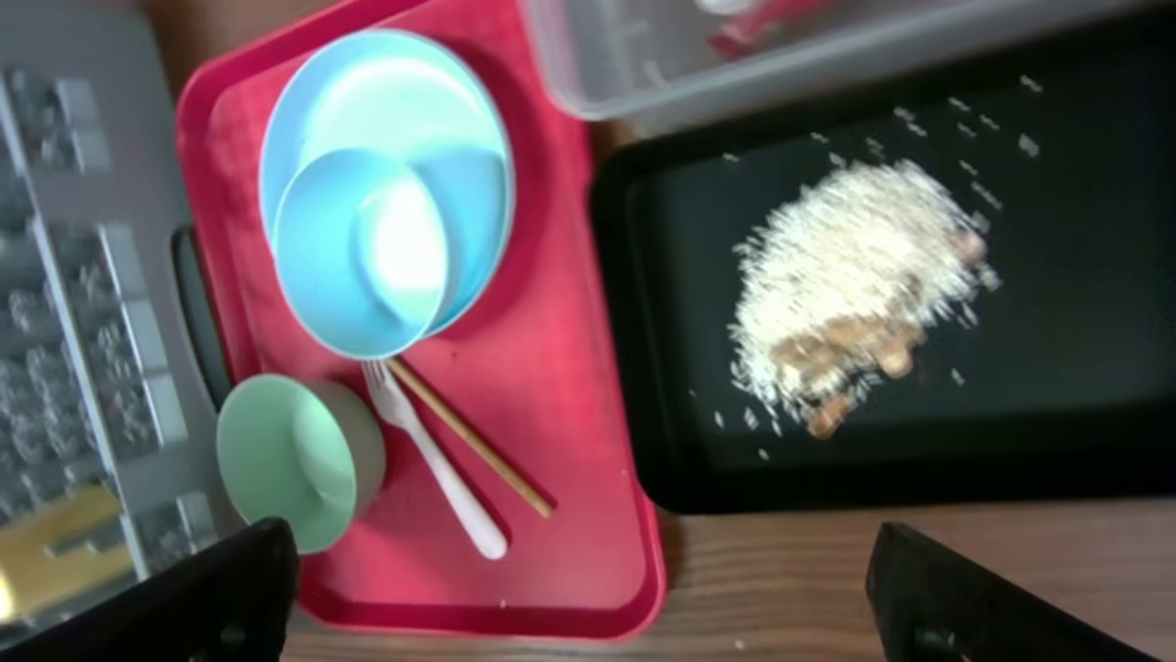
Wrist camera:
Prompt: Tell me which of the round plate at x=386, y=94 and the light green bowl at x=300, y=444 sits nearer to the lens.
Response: Going with the round plate.

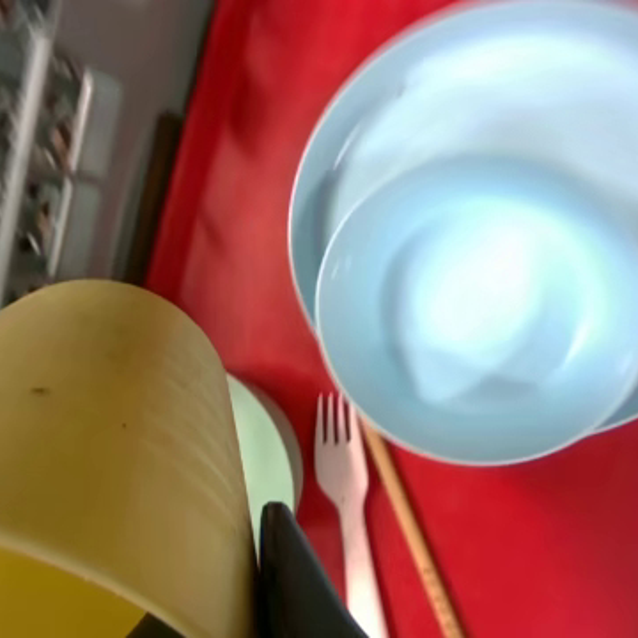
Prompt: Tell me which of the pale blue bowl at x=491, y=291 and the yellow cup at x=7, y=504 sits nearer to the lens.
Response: Going with the yellow cup.

